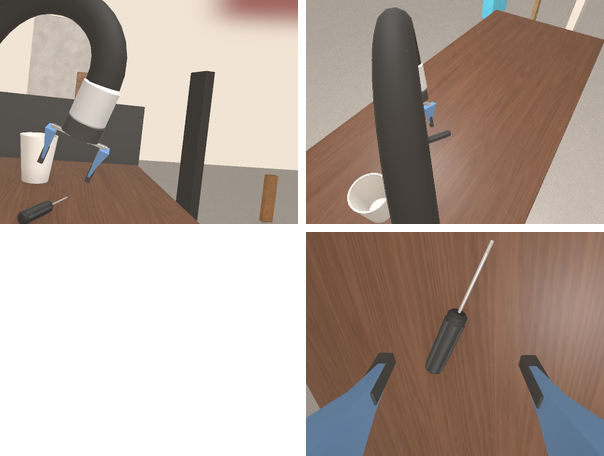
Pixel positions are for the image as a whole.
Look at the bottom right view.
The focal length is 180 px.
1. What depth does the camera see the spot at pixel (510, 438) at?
22.7cm.
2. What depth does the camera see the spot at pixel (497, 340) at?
17.8cm.
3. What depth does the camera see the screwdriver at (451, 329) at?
16.7cm.
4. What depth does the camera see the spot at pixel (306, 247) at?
21.0cm.
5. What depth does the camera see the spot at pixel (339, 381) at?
30.5cm.
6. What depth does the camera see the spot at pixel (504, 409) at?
21.1cm.
